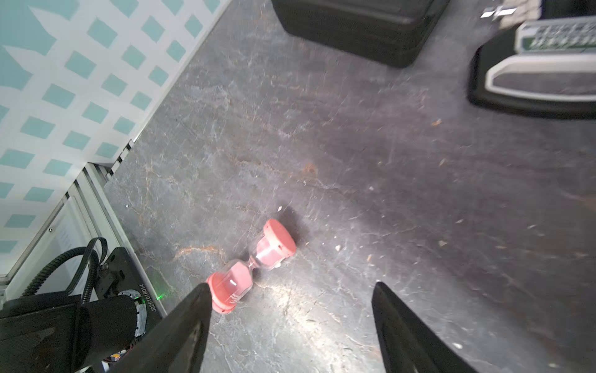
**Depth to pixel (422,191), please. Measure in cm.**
21

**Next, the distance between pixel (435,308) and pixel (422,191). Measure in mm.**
98

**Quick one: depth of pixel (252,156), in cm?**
29

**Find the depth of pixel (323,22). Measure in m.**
0.25

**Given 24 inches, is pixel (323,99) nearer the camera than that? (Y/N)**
Y

